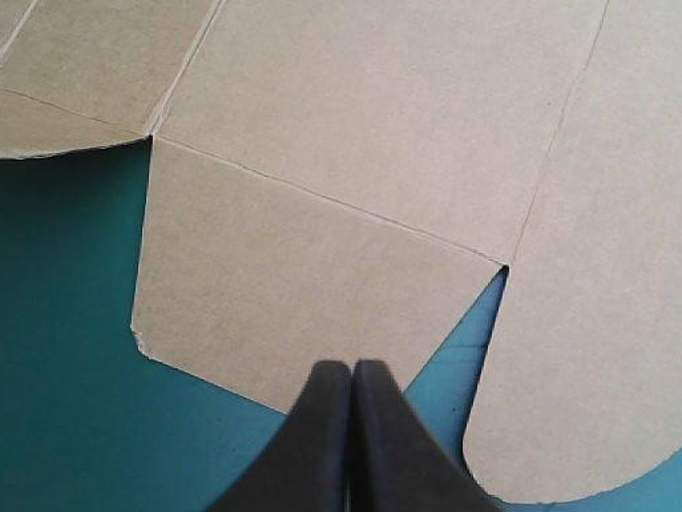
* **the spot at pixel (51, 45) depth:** 34 cm.
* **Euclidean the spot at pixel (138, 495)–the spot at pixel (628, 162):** 27 cm.
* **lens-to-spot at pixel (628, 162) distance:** 30 cm.
